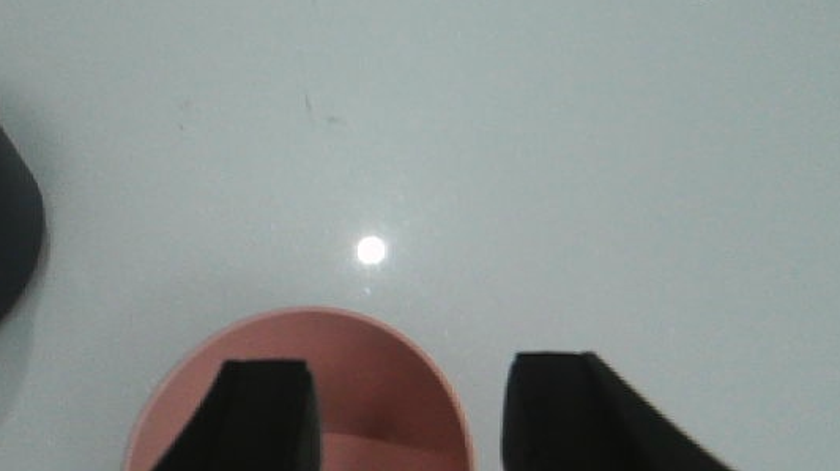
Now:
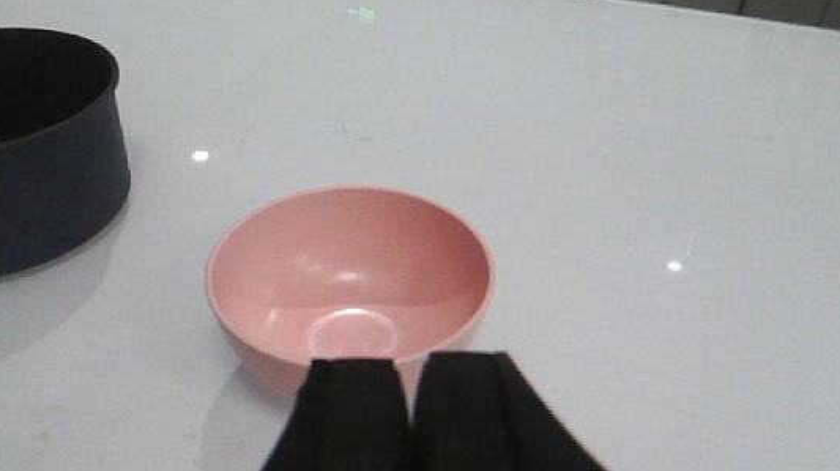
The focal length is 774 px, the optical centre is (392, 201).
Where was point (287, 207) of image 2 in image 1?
[223, 343]
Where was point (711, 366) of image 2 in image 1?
out of view
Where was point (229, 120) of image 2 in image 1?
[163, 89]
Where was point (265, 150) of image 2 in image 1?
[209, 145]
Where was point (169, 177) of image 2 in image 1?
[92, 199]
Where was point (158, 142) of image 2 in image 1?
[76, 135]
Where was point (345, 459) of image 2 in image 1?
on the gripper
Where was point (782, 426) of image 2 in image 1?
out of view
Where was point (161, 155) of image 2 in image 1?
[81, 159]
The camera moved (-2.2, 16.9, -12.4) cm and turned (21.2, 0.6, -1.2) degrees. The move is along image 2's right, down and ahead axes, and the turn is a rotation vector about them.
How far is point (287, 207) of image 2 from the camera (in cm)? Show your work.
Match in image 1: (223, 343)
Lens distortion: small
Without the rotation = (223, 343) rotated by (-21.2, -0.6, 1.2) degrees = (181, 673)
Shift in y = 673 − 207 = 466 px
Pixels from centre = 673 − 201 = 472 px
Depth = (focal length × move down − pixels from centre × move ahead) ÷ shift = (774 × 16.9 − 472 × (-12.4)) ÷ 466 = (13080.6 − (-5852.8)) ÷ 466 = 18933.4 ÷ 466 = 40.6 cm
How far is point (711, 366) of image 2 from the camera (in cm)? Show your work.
Match in image 1: out of view, so can't triangulate
Depth ≈ 39.8 cm
